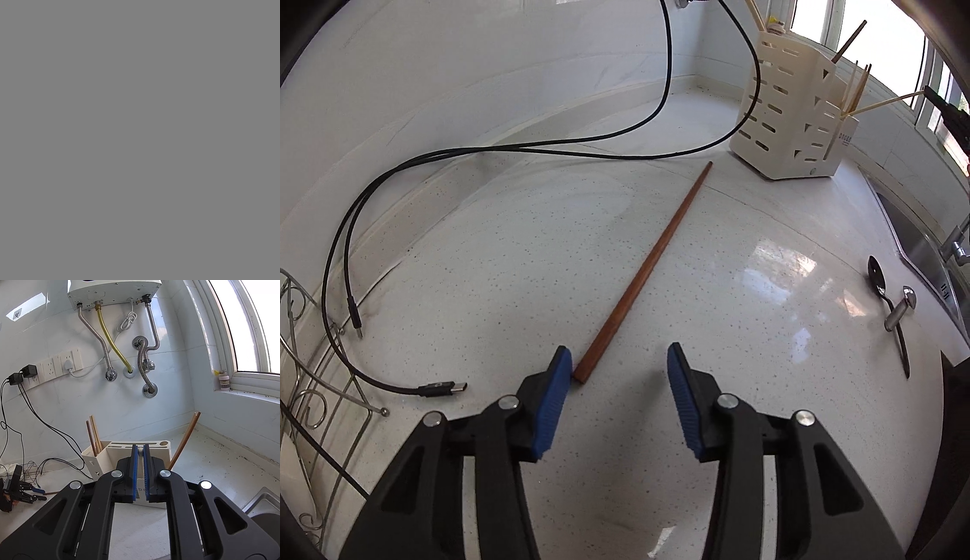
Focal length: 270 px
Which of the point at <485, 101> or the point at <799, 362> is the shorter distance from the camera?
The point at <799, 362>.
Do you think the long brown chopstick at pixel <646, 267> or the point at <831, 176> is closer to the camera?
The long brown chopstick at pixel <646, 267>.
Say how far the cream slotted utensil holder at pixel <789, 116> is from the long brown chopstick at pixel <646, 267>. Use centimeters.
22.0 cm.
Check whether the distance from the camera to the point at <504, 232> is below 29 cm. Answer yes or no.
Yes.
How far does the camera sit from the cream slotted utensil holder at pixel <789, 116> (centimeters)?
18.2 cm.
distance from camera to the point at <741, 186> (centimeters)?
23.6 cm.
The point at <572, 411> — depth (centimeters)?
11.9 cm.
